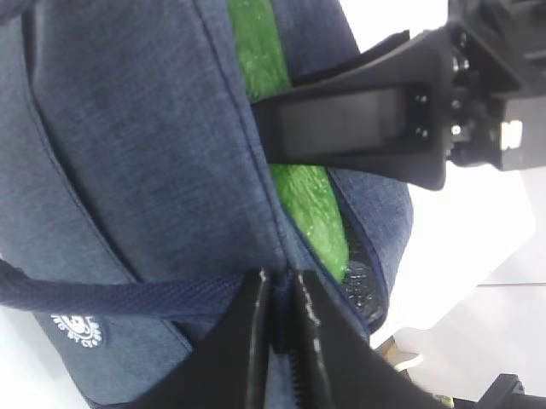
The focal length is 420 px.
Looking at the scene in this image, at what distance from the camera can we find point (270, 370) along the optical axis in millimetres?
108

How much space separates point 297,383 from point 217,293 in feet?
0.103

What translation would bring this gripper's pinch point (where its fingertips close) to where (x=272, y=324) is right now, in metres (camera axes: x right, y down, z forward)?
(-0.003, 0.001, -0.018)

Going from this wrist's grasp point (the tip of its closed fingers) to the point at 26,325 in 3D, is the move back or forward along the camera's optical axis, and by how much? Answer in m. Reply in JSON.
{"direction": "forward", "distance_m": 0.132}

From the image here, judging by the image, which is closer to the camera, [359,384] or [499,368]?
[359,384]

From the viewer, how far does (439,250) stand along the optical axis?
1.711 ft

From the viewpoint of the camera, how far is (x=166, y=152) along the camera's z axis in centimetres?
11.9

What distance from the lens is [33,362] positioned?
0.826 feet

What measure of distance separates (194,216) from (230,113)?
0.032 meters

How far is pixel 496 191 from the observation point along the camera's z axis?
2.084 ft

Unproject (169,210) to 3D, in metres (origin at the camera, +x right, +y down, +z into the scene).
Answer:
(-0.031, 0.006, 0.124)

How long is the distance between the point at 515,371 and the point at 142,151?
1.054 m

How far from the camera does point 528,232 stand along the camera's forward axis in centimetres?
67.5

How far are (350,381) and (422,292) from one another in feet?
1.496

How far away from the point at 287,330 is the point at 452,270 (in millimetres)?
484

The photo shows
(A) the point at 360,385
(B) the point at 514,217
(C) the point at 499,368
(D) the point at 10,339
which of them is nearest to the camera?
(A) the point at 360,385

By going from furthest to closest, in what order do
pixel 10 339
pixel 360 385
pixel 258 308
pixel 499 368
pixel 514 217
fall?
pixel 499 368 > pixel 514 217 > pixel 10 339 > pixel 258 308 > pixel 360 385

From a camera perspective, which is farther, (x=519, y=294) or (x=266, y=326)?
(x=519, y=294)

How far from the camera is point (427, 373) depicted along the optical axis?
108.0 centimetres

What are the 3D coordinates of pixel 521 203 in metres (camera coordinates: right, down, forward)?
(0.398, 0.020, 0.679)

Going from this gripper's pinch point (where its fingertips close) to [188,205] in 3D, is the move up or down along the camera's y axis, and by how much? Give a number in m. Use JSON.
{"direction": "up", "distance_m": 0.027}

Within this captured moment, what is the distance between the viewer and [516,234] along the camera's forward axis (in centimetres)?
65.0

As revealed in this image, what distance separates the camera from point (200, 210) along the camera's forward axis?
119mm

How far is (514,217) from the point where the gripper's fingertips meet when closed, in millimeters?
649

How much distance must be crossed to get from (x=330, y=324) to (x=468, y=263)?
53.2 centimetres

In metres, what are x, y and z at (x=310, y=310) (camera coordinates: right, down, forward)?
(0.008, 0.026, 0.092)

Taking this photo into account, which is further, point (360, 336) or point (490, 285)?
point (490, 285)
